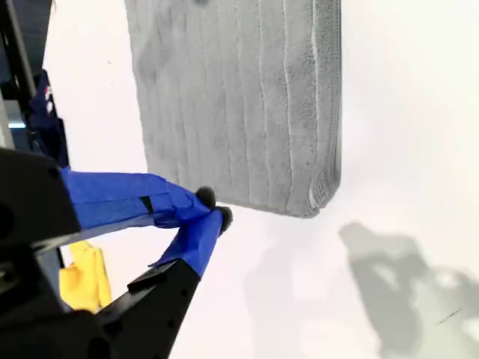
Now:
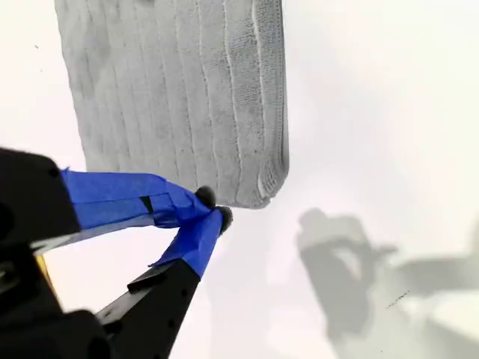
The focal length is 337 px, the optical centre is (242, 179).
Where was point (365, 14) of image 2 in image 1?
[423, 37]
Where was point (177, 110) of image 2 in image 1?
[235, 123]
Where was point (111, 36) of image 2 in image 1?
[177, 55]
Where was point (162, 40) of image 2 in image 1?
[224, 59]
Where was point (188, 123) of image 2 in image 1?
[245, 135]
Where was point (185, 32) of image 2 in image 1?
[247, 52]
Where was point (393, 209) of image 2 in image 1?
[446, 226]
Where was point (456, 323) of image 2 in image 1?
out of view
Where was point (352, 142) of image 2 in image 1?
[406, 158]
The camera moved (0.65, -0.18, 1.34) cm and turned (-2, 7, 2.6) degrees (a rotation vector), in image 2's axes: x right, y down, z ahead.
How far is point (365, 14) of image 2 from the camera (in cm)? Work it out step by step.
Match in image 1: (423, 37)
Lens distortion: small
Corrected for the turn = (423, 37) rotated by (2, -7, -2.6) degrees = (369, 24)
Disparity in y = 24 − 14 = 10 px
Pixels from centre = 24 − 179 = -155 px
Depth = (focal length × move down − pixels from centre × move ahead) / disparity = (337 × (-0.18) − (-155) × 1.34) / 10 = (-60.66 − (-207.7)) / 10 = 147.04 / 10 = 14.7 cm
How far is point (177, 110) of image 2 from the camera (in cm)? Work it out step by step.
Match in image 1: (235, 123)
Lens distortion: small
Corrected for the turn = (235, 123) rotated by (2, -7, -2.6) degrees = (190, 111)
Disparity in x = 190 − 177 = 13 px
Pixels from centre = 190 − 242 = -52 px
Depth = (focal length × move right − pixels from centre × move ahead) / disparity = (337 × 0.65 − (-52) × 1.34) / 13 = (219.05 − (-69.68)) / 13 = 288.73 / 13 = 22.2 cm
